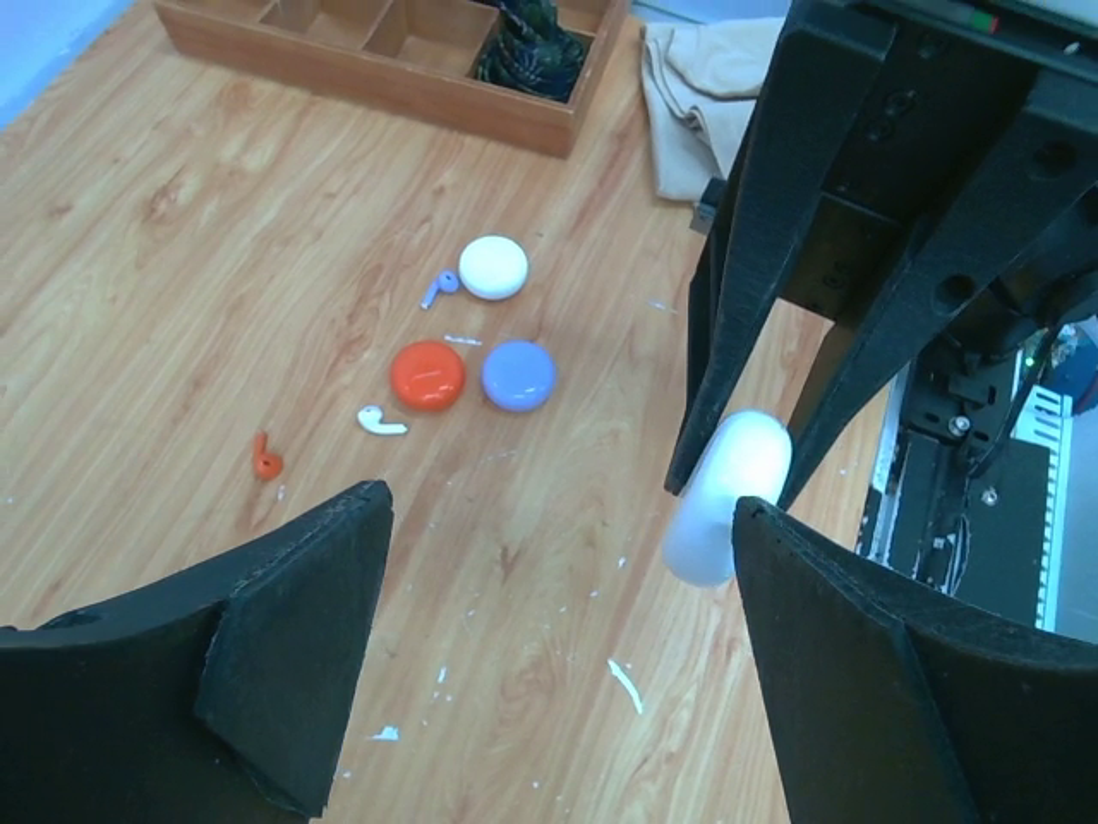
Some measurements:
### How far is the white earbud at (371, 416) from where the picture was taken? No need to be exact. Reply in plain English.
44cm from the camera.

### Determine the physical width of the lilac-blue puck at (520, 369). No need to be exact. Reply in plain English.
I'd estimate 5cm.

### Say the depth of the lilac-blue puck at (520, 369). No need to be exact. Reply in plain English.
45cm, roughly.

